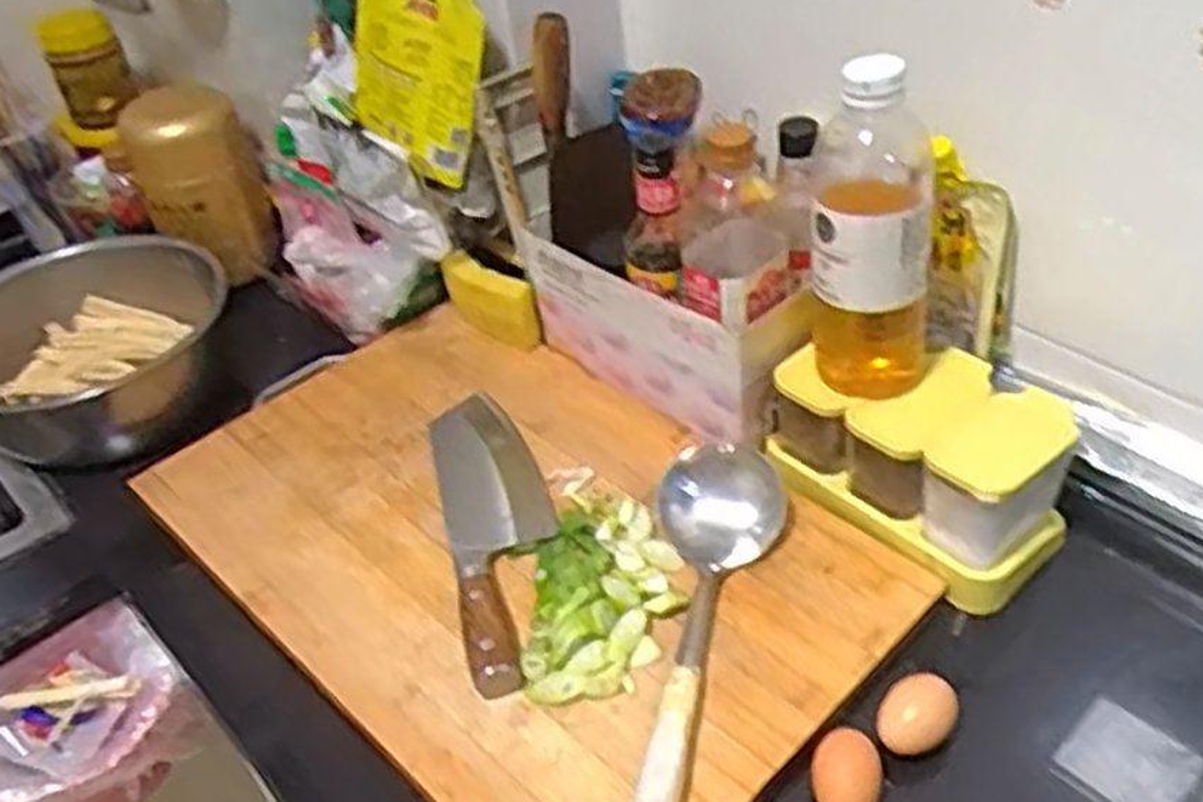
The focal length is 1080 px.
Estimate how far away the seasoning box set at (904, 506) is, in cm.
79.6
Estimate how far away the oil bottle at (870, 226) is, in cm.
74.3
